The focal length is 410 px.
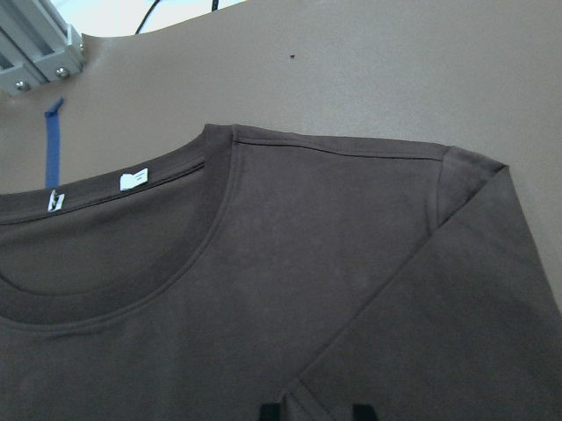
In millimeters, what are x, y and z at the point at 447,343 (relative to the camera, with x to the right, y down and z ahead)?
(79, 64, 194)

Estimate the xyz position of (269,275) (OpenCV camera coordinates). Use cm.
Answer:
(-0.7, 3.7, 22.4)

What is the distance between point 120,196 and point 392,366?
191mm

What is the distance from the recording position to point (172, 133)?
0.283m

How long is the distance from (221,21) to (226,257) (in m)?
0.204

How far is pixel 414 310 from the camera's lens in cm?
20.4

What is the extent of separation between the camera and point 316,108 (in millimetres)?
273

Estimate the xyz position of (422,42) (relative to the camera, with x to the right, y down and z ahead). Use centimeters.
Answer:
(9.9, -11.7, 28.4)

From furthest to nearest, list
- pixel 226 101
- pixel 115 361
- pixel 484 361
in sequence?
pixel 226 101 > pixel 115 361 > pixel 484 361

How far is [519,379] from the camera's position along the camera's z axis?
0.598 feet

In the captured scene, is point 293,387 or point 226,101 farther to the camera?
point 226,101

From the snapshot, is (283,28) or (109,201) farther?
(283,28)

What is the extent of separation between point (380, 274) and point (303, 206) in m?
0.059

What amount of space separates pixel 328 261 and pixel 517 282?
3.71 inches

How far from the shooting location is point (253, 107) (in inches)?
11.11

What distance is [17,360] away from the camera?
0.732ft

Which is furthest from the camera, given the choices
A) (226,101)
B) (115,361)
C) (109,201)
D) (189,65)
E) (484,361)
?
(189,65)

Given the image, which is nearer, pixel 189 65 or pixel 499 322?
pixel 499 322

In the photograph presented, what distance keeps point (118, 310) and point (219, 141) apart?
12.2 cm

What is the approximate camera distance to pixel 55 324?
0.753 ft

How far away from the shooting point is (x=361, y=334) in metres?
0.203

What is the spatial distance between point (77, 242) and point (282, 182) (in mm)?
133

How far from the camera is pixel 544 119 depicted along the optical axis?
0.241 m
